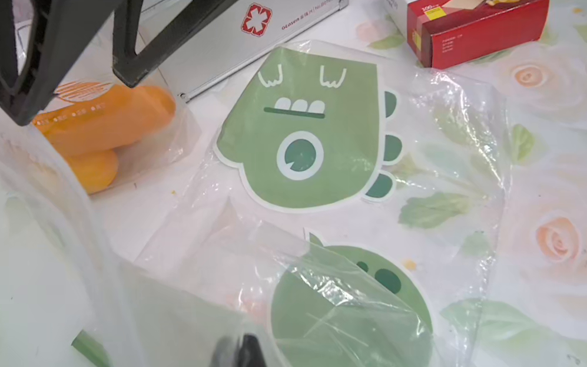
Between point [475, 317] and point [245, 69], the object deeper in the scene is point [245, 69].
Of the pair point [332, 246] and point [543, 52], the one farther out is point [543, 52].
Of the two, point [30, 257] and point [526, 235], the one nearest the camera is point [526, 235].
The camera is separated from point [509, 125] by 355 millimeters.
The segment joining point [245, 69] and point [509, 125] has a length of 286 millimeters.
